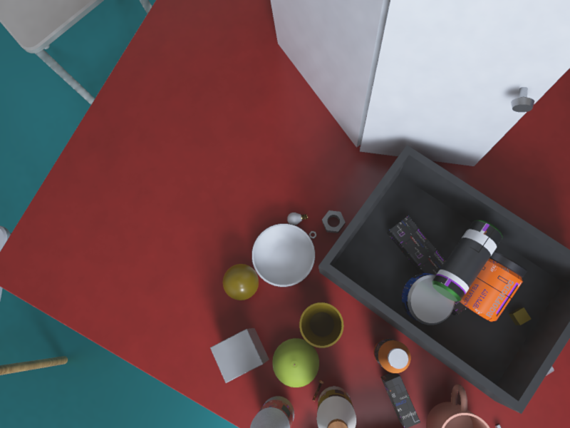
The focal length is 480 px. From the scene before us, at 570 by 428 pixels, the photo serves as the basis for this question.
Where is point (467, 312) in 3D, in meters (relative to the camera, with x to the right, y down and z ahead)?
(0.334, 0.179, 0.886)

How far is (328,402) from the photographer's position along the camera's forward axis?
2.423 ft

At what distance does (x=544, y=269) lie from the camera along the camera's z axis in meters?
0.88

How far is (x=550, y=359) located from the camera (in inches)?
29.50

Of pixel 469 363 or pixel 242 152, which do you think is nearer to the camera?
pixel 469 363

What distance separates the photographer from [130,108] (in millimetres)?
1031

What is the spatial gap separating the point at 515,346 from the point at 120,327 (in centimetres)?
73.2

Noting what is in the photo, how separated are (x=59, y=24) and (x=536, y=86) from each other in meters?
1.43

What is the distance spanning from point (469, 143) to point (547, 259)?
0.794ft

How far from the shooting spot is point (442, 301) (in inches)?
32.38

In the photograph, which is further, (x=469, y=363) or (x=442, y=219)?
(x=442, y=219)

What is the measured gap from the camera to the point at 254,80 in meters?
1.02

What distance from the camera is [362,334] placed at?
0.90 meters

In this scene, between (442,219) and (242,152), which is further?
(242,152)

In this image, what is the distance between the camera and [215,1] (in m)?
1.07

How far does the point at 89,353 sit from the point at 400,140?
1.42 metres

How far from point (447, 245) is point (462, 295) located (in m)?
0.16

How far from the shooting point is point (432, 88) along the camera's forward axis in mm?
673

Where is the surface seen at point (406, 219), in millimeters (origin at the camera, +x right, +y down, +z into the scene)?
(224, 10, 894)

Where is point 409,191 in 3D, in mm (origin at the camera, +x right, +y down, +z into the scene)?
(242, -44, 941)

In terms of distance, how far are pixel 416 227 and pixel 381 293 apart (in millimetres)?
138
